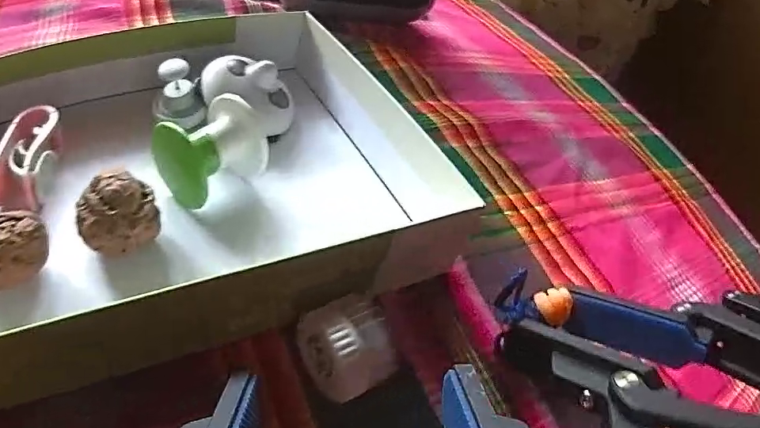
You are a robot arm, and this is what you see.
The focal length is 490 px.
1. To push the green-and-white spool aside, should the gripper travel along the right or left part of the frame?
a: right b: left
b
2. If the green-and-white spool were packed so it is in the same image column as the small white cylinder at (346, 349), would that mean pushing it left?
a: yes b: no
b
